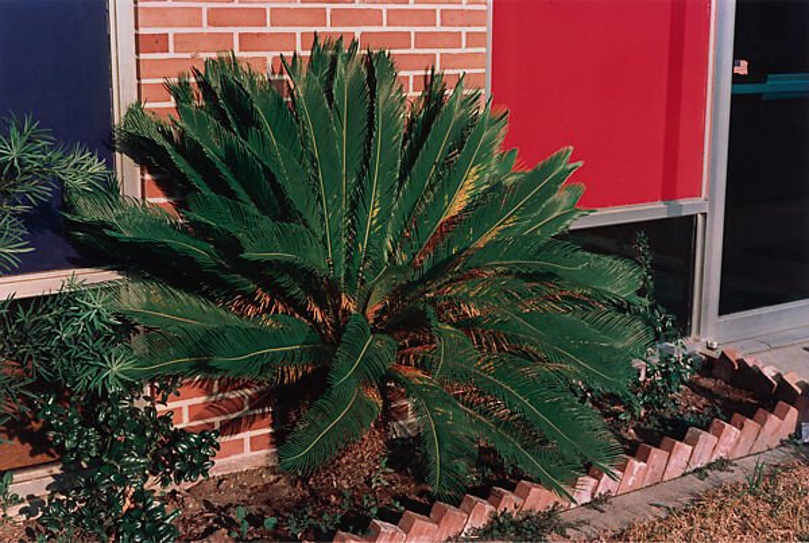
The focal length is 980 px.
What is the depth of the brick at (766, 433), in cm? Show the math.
Endpoints: (760, 409), (757, 452)
True span: about 20.5 cm
Span in the image = sqrt((760 - 757)^2 + (452 - 409)^2) = 43 px
Distance from the camera = focal length * true span / span in the image = 980 * 20.5 / 43 = 467.2 cm
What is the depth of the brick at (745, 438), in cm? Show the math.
Endpoints: (738, 413), (738, 458)
True span: about 20.7 cm
Span in the image = 458 - 413 = 45 px
Distance from the camera = focal length * true span / span in the image = 980 * 20.7 / 45 = 450.8 cm
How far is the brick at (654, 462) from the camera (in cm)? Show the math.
Endpoints: (647, 444), (647, 485)
True span: about 17.9 cm
Span in the image = 485 - 444 = 41 px
Distance from the camera = focal length * true span / span in the image = 980 * 17.9 / 41 = 427.9 cm
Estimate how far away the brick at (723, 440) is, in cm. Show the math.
Endpoints: (716, 419), (716, 460)
True span: about 18.8 cm
Span in the image = 460 - 419 = 41 px
Distance from the camera = focal length * true span / span in the image = 980 * 18.8 / 41 = 449.4 cm
